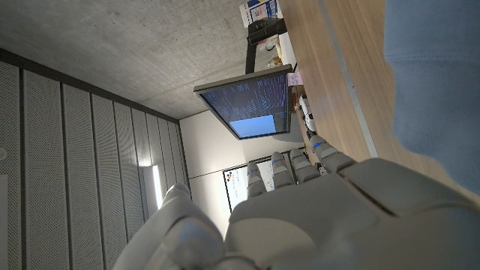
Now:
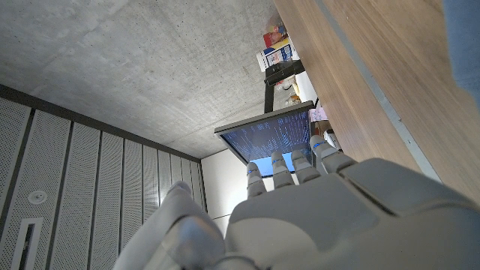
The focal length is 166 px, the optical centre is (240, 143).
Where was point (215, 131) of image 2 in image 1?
[194, 90]
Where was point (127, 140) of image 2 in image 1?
[94, 95]
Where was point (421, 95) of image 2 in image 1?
[368, 66]
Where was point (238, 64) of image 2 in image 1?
[220, 15]
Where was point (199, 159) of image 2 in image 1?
[177, 120]
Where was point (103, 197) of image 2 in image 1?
[74, 156]
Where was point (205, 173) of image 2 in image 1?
[185, 135]
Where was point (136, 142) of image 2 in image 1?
[105, 97]
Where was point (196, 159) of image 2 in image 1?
[174, 119]
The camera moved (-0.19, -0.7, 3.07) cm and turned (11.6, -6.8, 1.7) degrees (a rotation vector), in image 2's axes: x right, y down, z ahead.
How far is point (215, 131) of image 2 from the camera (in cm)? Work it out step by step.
Same point in image 1: (194, 90)
Lens distortion: small
Corrected for the turn = (194, 90) rotated by (-11.6, 6.8, -1.7) degrees = (215, 127)
Disparity in y = 127 - 131 = -4 px, too small to triangulate
Estimated depth ≈ 64.6 cm
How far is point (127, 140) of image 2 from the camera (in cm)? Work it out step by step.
Same point in image 1: (94, 95)
Lens distortion: small
Corrected for the turn = (94, 95) rotated by (-11.6, 6.8, -1.7) degrees = (129, 136)
Disparity in y = 136 - 140 = -4 px, too small to triangulate
Estimated depth ≈ 163.6 cm
